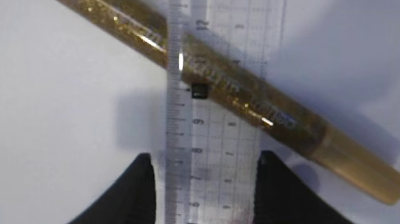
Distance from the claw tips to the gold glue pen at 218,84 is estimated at 3.0 centimeters.
